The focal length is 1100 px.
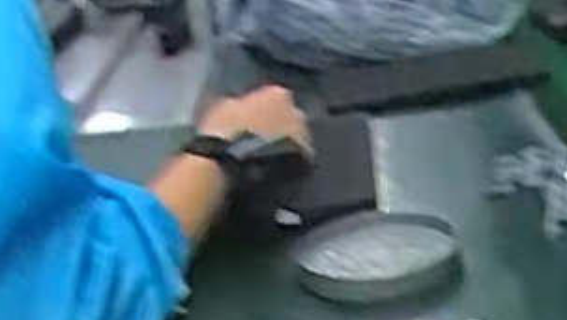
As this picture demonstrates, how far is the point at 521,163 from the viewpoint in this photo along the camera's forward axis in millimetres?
916

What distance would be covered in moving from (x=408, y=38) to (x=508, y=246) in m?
0.541

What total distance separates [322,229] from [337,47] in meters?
0.480

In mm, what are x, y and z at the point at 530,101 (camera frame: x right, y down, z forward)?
(242, -57, 1063)

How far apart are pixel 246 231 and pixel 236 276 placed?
3.6 centimetres

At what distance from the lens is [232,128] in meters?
0.880

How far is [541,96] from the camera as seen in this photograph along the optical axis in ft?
3.601

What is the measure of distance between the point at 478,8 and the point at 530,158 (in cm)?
41.0

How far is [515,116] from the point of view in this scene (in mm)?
1053

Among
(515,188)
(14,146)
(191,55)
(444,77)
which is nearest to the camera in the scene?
(14,146)

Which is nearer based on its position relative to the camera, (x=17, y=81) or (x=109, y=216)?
(x=17, y=81)

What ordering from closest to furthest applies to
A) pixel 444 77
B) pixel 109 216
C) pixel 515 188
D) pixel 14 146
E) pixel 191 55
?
pixel 14 146 → pixel 109 216 → pixel 515 188 → pixel 444 77 → pixel 191 55

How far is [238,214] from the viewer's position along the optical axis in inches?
33.57

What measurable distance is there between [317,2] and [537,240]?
57.1cm

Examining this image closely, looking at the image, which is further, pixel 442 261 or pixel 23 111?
pixel 442 261

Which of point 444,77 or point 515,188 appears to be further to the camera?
point 444,77

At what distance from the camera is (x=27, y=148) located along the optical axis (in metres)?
0.648

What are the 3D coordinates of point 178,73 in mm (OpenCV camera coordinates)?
(-148, -122, 1589)

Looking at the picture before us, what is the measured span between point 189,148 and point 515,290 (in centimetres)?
27.9

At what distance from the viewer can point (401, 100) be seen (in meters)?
1.211

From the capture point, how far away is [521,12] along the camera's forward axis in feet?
4.177

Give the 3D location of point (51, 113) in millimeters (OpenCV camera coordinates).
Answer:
(-137, -28, 674)

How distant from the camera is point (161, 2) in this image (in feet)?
5.442
